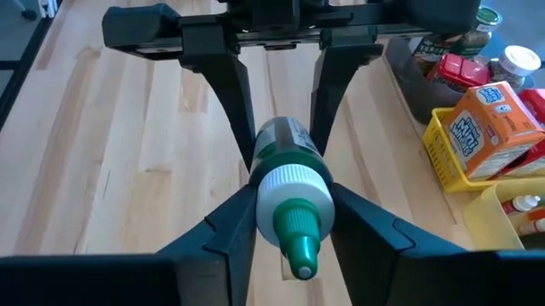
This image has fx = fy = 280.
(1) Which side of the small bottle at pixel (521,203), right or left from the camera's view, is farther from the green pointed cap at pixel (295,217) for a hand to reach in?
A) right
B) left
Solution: A
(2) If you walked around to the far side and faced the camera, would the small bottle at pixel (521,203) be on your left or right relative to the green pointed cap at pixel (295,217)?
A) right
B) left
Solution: B
